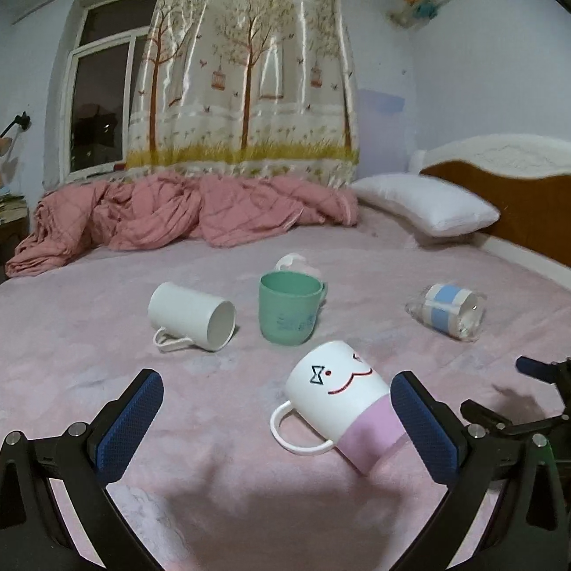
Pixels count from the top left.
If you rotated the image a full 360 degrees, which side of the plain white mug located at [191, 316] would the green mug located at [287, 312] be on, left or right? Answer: right
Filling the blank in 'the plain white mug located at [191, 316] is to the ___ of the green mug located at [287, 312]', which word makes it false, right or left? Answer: right
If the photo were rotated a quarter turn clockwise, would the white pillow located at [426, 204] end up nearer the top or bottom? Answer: bottom
